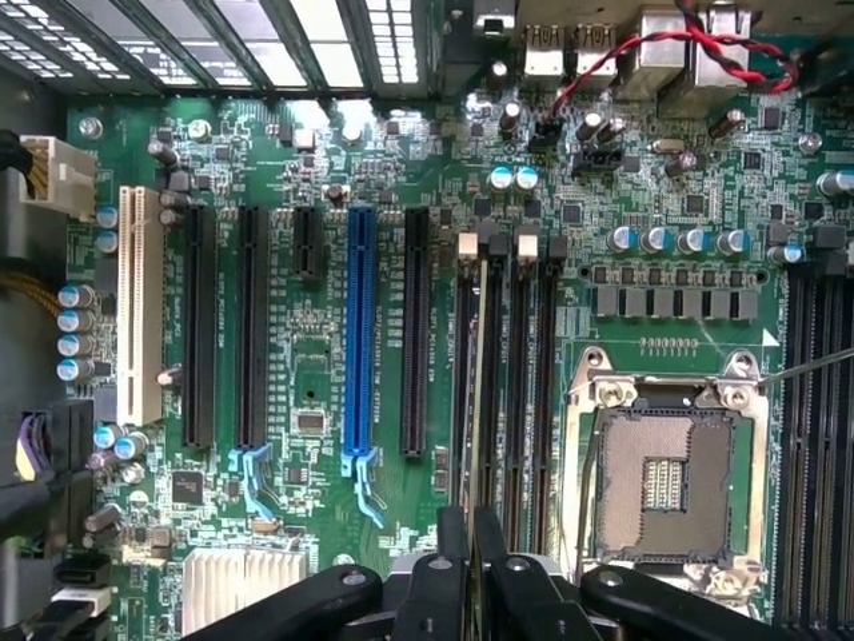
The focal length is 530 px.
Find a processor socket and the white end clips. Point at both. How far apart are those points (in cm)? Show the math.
Processor socket: pixel (663, 482), depth ≈ 19.8 cm
White end clips: pixel (467, 246), depth ≈ 18.0 cm
Difference across the image ≈ 11.5 cm
Depth difference = 19.8 - 18.0 = 1.8 cm
Straight-line distance = √(difference across the image² + depth difference²) = √(11.5² + 1.8²) = 11.6 cm
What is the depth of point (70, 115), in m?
0.198
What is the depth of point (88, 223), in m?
0.200
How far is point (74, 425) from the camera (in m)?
0.192
